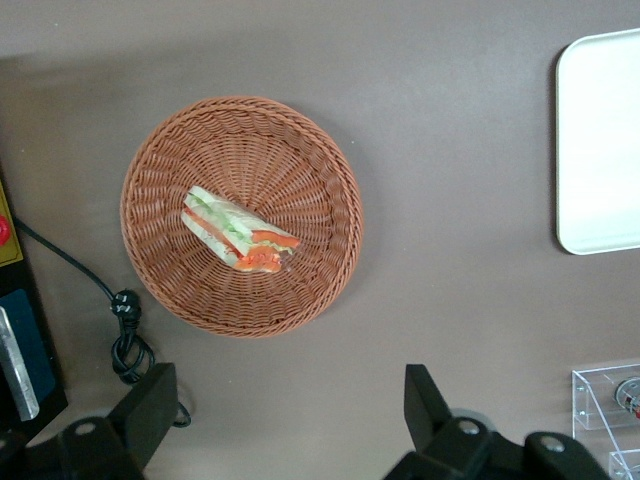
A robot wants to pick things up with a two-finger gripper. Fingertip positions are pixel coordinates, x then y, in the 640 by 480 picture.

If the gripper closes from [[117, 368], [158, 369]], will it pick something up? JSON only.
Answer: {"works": false, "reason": "off_balance"}

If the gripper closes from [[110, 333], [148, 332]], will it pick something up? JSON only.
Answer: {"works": true}

